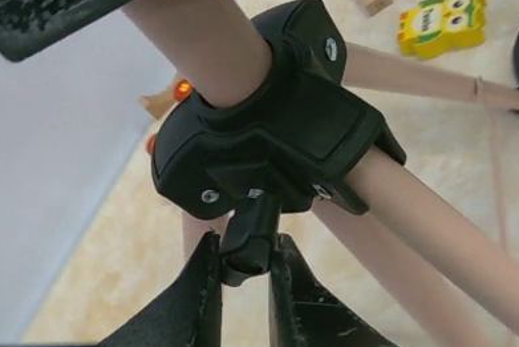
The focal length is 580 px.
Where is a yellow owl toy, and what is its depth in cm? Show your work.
Position in the image: (441, 21)
Endpoints: (397, 35), (484, 16)
Span in the image = sqrt((484 - 397)**2 + (35 - 16)**2) = 89 px
Physical span ~ 7.0 cm
Distance from the camera = focal length * physical span / span in the image = 580 * 7.0 / 89 = 45.6 cm
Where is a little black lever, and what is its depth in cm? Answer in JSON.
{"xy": [251, 231], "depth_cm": 12.6}
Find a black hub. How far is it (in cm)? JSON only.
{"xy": [268, 129], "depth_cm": 12.0}
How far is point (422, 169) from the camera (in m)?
0.43
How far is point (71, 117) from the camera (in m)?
0.63
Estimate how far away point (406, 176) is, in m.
0.12
